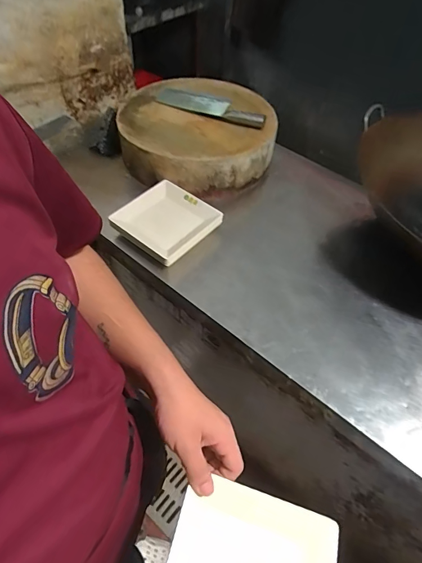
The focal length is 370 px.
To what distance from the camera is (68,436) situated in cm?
28.8

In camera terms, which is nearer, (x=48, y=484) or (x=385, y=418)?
(x=48, y=484)

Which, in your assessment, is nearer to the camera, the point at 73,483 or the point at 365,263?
the point at 73,483

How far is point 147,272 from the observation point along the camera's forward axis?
83.4cm

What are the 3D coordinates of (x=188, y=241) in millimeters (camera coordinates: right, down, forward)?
(-50, -90, 850)

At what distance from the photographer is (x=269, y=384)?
2.543 feet

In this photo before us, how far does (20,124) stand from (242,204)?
2.432 ft

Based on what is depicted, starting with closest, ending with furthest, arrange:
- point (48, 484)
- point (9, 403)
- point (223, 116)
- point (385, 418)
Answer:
point (9, 403) → point (48, 484) → point (385, 418) → point (223, 116)

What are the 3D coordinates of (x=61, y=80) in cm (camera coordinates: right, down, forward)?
(-42.1, -56.5, 105.2)

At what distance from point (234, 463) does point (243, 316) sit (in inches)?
14.22

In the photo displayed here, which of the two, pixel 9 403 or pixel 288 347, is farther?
pixel 288 347

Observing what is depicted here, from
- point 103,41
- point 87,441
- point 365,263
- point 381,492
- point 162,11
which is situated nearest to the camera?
point 87,441

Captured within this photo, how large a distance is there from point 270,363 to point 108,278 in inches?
14.45

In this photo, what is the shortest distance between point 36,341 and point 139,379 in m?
0.199

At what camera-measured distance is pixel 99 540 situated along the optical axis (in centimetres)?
35.7

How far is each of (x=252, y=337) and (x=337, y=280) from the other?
0.819 feet

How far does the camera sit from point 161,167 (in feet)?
2.984

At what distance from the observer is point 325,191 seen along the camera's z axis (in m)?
1.050

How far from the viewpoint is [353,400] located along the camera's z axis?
658 millimetres

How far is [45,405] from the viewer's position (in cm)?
26.9

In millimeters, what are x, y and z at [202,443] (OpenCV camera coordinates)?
(-9, 175, 404)

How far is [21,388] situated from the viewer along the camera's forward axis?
0.239 metres

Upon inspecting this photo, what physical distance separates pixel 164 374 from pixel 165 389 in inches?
0.65
